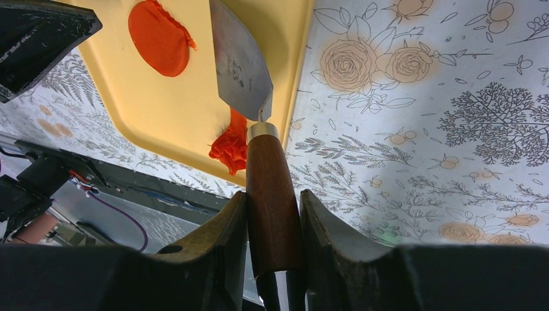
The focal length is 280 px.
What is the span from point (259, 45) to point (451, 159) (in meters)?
0.181

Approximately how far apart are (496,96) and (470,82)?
0.064 ft

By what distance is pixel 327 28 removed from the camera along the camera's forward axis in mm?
187

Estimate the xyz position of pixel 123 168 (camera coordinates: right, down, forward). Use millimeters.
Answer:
(-260, 16, 471)

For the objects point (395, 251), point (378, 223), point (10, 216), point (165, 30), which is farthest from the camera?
point (10, 216)

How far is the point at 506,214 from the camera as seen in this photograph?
0.250 meters

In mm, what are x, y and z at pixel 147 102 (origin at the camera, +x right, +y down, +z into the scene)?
(-146, -64, 313)

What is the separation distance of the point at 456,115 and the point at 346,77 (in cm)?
8.4

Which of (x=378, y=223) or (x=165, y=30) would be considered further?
(x=378, y=223)

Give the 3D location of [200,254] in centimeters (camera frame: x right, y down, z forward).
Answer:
(-1.7, 2.1, 6.1)

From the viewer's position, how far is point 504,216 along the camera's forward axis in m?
0.253

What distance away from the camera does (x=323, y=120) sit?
0.246 m

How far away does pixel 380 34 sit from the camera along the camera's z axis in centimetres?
17.9

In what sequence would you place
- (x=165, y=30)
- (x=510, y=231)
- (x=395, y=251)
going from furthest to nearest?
1. (x=510, y=231)
2. (x=165, y=30)
3. (x=395, y=251)

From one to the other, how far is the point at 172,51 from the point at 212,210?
28.8 cm

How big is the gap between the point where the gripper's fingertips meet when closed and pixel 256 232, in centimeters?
3.7

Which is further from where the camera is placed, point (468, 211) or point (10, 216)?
point (10, 216)

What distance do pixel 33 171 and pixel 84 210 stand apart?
311mm

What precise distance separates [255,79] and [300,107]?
2.28 inches

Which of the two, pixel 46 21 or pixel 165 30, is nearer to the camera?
pixel 46 21

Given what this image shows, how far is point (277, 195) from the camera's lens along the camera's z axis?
12.5cm

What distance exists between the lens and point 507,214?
0.820 ft

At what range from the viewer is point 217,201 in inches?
17.23

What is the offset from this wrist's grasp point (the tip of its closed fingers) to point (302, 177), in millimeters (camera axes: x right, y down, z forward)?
(29, 3, 167)

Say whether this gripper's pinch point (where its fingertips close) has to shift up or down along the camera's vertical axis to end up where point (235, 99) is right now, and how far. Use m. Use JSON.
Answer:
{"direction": "up", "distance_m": 0.065}

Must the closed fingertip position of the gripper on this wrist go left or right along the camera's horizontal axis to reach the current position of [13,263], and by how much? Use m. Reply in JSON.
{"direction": "left", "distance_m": 0.030}

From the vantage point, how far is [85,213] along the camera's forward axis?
79.3 cm
